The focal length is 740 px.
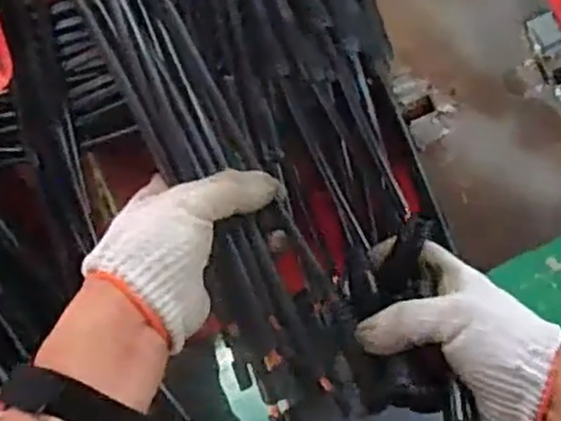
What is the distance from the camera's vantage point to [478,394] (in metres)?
0.45

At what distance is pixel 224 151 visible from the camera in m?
0.52

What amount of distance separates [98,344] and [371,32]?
0.34 metres

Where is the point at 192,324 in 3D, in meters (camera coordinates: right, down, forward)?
(-0.053, 0.070, 0.469)

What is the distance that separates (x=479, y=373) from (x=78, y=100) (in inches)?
14.91

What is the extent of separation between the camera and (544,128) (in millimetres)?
655

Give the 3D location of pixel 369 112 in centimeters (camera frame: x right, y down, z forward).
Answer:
(7.6, -8.2, 60.8)

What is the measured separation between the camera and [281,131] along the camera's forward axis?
60.4cm

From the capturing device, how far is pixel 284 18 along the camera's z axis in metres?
0.59

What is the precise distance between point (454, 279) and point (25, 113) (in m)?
0.35

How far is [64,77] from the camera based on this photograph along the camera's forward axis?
60.7 centimetres

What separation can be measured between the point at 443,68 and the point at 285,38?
15.8cm

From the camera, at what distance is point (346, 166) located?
0.61 metres

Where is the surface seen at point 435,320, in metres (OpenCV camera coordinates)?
(0.094, 0.066, 0.444)

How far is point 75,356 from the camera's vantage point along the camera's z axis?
419 mm

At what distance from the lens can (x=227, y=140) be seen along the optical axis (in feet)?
1.71

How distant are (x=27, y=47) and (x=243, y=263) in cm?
25.7
